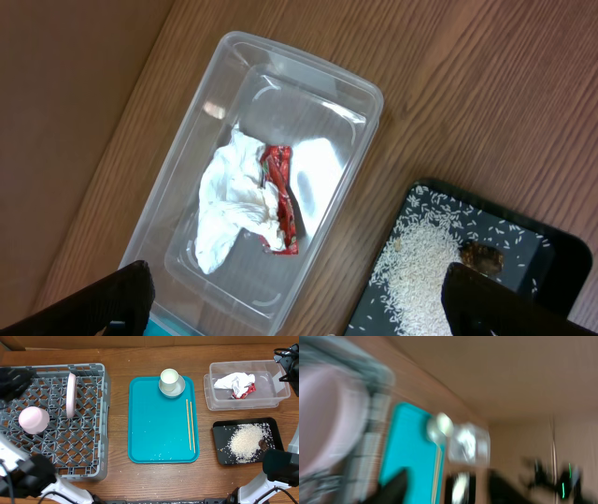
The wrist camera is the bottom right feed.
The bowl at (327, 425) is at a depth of 24.3 cm.
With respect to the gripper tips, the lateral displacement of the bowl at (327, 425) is 19.6 cm left.
